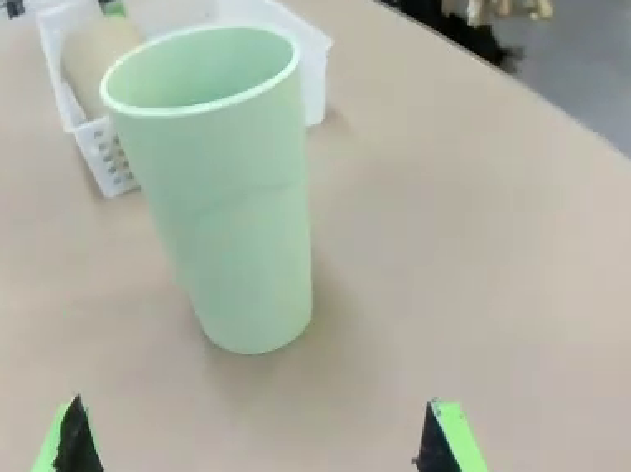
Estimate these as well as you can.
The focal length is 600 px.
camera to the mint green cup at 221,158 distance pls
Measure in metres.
Maybe 0.23 metres.
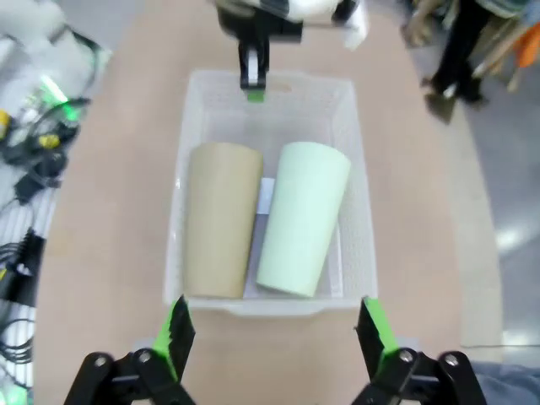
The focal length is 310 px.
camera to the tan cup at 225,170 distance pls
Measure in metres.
Maybe 0.31 metres.
